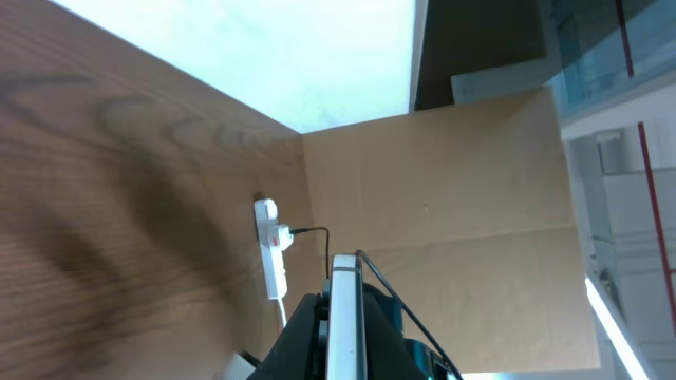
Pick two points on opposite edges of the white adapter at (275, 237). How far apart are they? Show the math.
Actual span ≈ 20.3 cm
Edges: (270, 199), (284, 294)
Span in pixels = √((284 − 270)² + (294 − 199)²) = 96 px
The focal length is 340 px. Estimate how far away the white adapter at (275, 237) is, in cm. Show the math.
Depth = focal length × actual span ÷ span in pixels = 340 × 20.3 ÷ 96 = 71.9 cm
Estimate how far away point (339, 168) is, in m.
1.111
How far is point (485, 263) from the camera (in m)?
1.011
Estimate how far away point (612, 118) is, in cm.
230.1
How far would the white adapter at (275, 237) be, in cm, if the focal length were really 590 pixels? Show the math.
Depth = focal length × actual span ÷ span in pixels = 590 × 20.3 ÷ 96 = 124.8 cm
